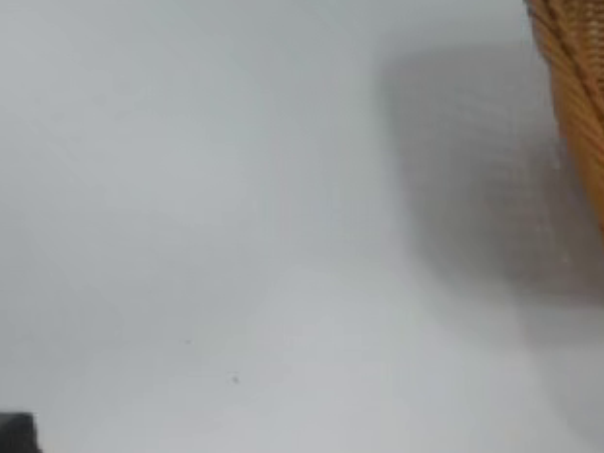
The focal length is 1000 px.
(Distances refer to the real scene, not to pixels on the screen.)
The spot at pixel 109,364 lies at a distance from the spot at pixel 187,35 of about 21.5cm.
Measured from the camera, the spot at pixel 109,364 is 43.5cm away.
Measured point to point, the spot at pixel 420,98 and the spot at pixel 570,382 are 18.6cm apart.
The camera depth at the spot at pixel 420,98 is 54.0cm.
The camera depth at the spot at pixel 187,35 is 57.2cm.
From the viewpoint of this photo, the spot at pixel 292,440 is 40.9cm away.
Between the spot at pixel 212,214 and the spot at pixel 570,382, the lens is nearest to the spot at pixel 570,382.
